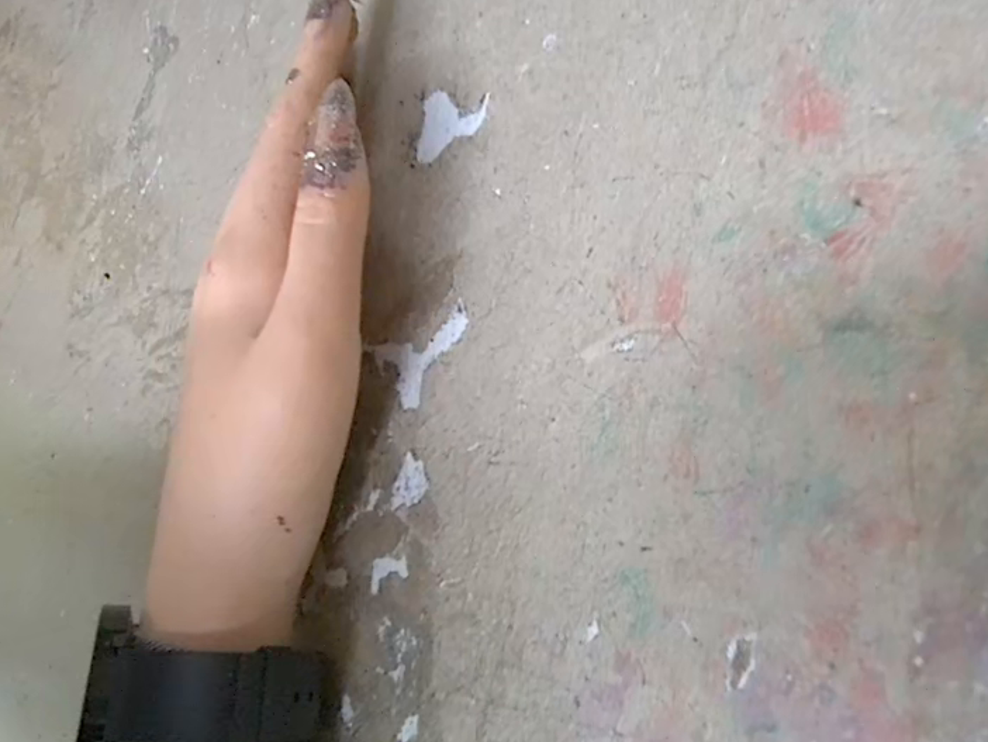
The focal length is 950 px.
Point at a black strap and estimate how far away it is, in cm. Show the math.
Pixel: (193, 700)
Endpoints: (110, 690), (321, 708)
Apparent size = √((321 − 110)² + (708 − 690)²) = 212 px
Physical size ≈ 5.0 cm
Distance from the camera = focal length × physical size ÷ apparent size = 950 × 5.0 ÷ 212 = 22.4 cm
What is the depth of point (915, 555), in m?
0.17
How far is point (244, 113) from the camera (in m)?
0.36
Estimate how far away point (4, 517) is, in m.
0.45
